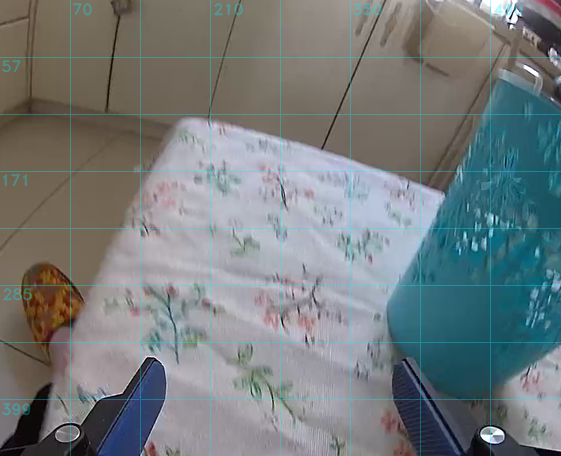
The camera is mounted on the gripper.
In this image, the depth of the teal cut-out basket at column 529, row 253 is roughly 12.0 cm.
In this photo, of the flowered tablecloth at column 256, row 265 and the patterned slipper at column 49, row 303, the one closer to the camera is the flowered tablecloth.
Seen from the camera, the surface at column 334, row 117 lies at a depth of 102.4 cm.
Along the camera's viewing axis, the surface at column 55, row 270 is 52.0 cm out.
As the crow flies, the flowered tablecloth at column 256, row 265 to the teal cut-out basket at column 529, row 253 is 14.7 cm.
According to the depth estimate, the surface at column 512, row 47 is 77.6 cm from the camera.
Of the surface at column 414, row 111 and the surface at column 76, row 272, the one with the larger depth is the surface at column 414, row 111.
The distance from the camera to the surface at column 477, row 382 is 16.2 cm.
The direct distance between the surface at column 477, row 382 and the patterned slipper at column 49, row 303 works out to 56.9 cm.
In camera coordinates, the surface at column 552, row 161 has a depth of 10.5 cm.
